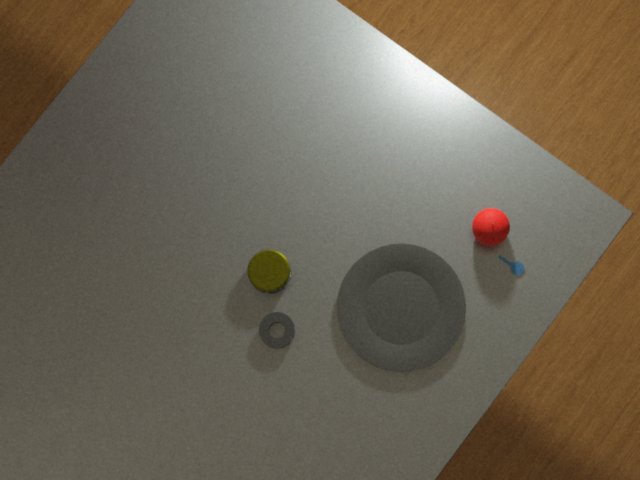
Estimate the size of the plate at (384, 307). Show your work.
Actual span ≈ 25.1 cm
Opposite edges: (337, 307), (465, 307)
Span in pixels = 465 - 337 = 128 px
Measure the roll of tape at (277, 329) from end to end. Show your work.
Actual span ≈ 7.1 cm
Opposite edges: (277, 312), (277, 348)
Span in pixels = 348 - 312 = 36 px
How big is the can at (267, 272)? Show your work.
Actual span ≈ 8.5 cm
Opposite edges: (254, 286), (284, 256)
Span in pixels = √((284 - 254)² + (286 - 256)²) = 42 px
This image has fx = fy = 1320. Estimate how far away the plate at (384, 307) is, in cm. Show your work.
Distance = focal length · actual span / span in pixels = 1320 · 25.1 / 128 = 258.8 cm
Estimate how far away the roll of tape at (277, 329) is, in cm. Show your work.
Distance = focal length · actual span / span in pixels = 1320 · 7.1 / 36 = 260.3 cm
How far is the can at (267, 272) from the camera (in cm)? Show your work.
Distance = focal length · actual span / span in pixels = 1320 · 8.5 / 42 = 267.1 cm
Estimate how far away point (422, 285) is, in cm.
260.1
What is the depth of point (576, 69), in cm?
347.9
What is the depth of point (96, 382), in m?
2.606
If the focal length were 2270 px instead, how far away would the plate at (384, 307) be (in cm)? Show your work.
Distance = focal length · actual span / span in pixels = 2270 · 25.1 / 128 = 445.1 cm
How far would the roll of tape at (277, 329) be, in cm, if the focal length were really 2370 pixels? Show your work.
Distance = focal length · actual span / span in pixels = 2370 · 7.1 / 36 = 467.4 cm
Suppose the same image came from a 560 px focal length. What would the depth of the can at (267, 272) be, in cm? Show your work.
Distance = focal length · actual span / span in pixels = 560 · 8.5 / 42 = 113.3 cm
